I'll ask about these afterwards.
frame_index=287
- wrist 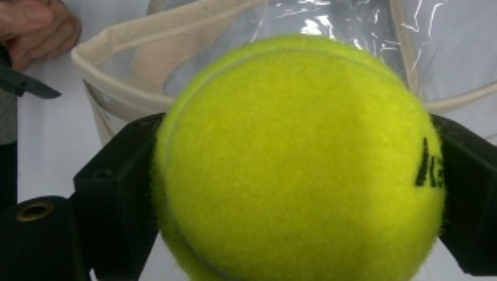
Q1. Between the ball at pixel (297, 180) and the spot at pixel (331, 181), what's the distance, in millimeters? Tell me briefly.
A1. 7 millimeters or so.

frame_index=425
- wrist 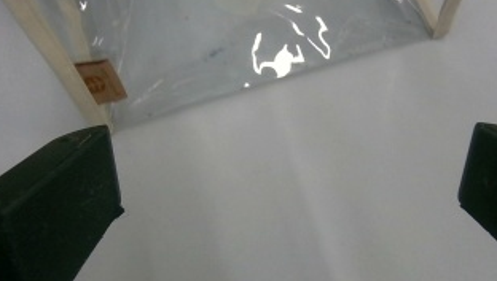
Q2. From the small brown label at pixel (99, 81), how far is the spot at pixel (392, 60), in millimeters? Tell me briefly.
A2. 190 millimeters

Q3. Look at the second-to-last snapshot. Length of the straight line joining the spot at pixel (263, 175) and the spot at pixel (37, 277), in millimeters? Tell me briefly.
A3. Straight line: 40 millimeters.

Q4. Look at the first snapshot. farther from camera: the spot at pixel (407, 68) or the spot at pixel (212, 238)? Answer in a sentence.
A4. The spot at pixel (407, 68) is the farther one.

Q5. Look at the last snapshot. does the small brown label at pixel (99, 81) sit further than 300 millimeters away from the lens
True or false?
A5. false

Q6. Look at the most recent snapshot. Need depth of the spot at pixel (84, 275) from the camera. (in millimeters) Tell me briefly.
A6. Looks like 207 millimeters.

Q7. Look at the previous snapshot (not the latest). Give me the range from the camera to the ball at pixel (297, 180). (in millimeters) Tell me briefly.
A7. Approximately 68 millimeters.

